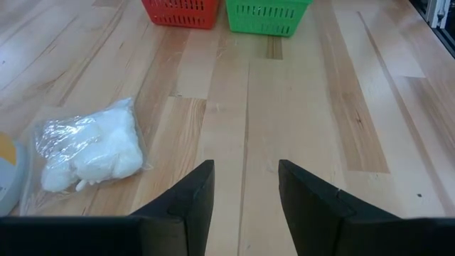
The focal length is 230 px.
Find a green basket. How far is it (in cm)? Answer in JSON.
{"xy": [269, 17], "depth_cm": 30.1}
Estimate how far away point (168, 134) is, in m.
0.228
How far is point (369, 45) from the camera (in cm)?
32.2
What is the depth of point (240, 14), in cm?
30.3
